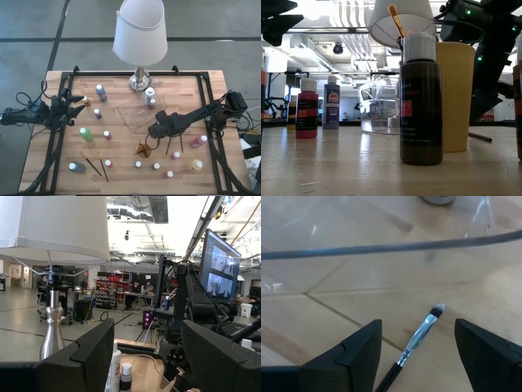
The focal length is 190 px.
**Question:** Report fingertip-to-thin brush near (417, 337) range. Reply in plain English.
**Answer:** The gap between the jaw tips and the thin brush near (417, 337) is about 0.026 m.

